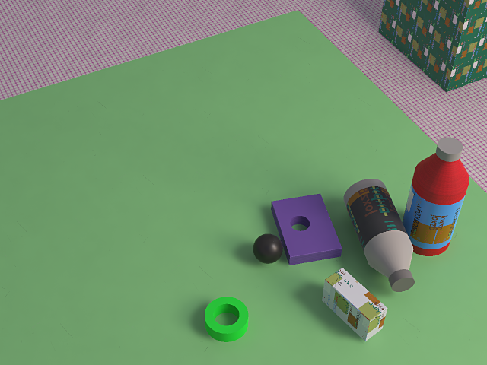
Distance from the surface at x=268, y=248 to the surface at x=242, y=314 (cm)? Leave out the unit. 9.8
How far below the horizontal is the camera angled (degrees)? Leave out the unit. 46
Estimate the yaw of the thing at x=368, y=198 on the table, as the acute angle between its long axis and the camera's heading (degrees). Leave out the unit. 12
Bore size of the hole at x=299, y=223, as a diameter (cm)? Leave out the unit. 2.7
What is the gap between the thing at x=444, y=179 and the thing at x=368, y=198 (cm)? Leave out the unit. 0.4
